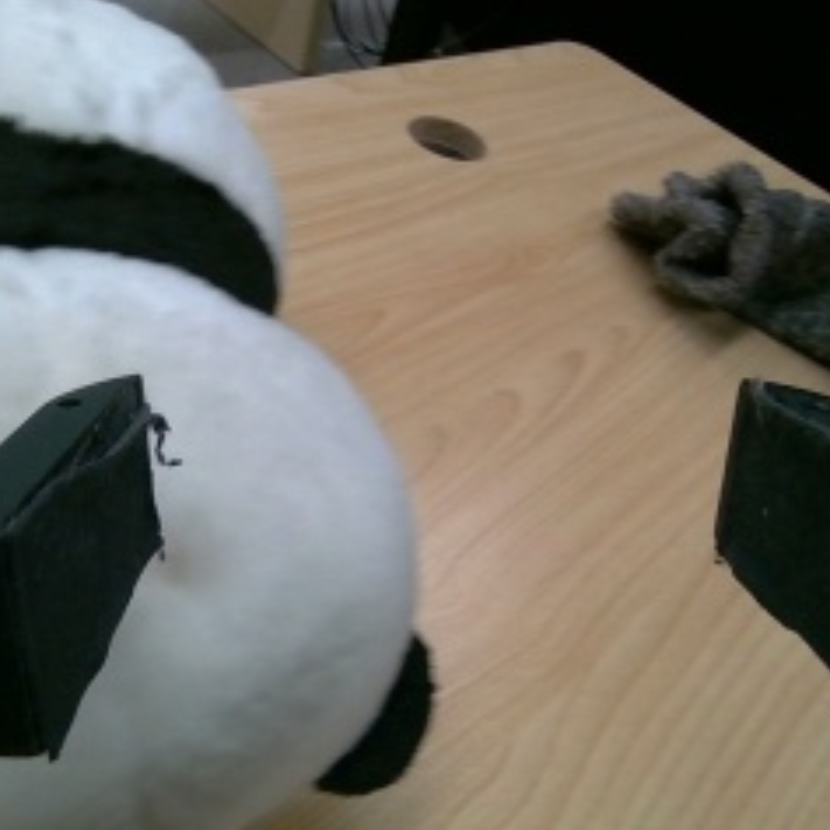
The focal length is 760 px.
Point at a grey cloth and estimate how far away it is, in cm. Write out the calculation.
Pixel: (772, 257)
Endpoints: (758, 323), (820, 201)
Span in the image = √((820 − 758)² + (323 − 201)²) = 137 px
Physical span ≈ 6.5 cm
Depth = focal length × physical span / span in the image = 760 × 6.5 / 137 = 36.1 cm
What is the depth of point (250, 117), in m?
0.412
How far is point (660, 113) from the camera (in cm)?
55.6
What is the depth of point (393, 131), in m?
0.441
